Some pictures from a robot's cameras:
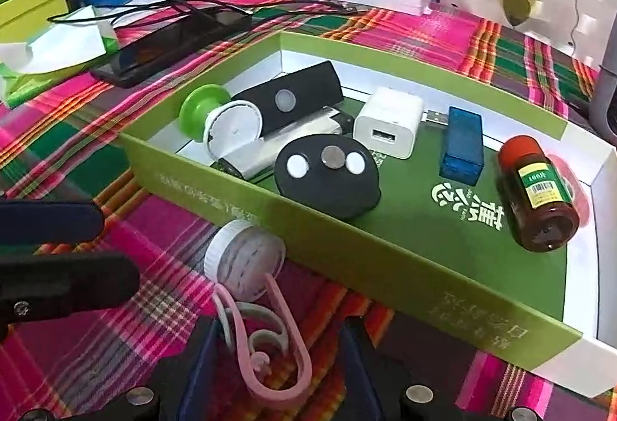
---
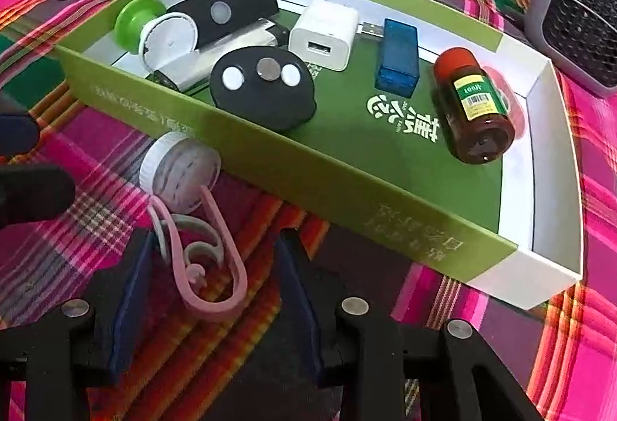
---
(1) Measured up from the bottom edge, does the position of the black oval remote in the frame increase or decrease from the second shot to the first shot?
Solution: decrease
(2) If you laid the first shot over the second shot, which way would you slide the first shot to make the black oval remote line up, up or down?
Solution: up
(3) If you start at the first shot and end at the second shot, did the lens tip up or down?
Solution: down
